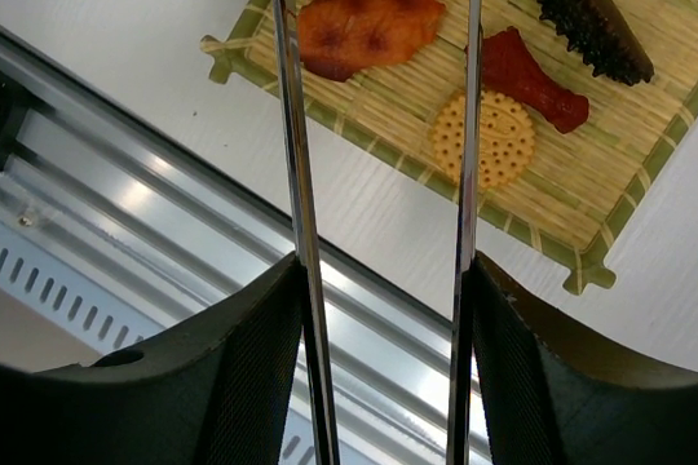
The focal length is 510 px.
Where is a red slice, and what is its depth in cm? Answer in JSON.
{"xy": [533, 83], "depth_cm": 22.8}
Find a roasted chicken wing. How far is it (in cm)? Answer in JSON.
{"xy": [367, 25], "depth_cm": 22.8}
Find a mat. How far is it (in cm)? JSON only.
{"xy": [681, 122], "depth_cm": 23.2}
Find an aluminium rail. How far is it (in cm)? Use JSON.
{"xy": [138, 225], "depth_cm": 28.7}
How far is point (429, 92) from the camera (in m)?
0.25
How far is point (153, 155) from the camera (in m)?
0.28
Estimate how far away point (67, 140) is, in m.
0.28
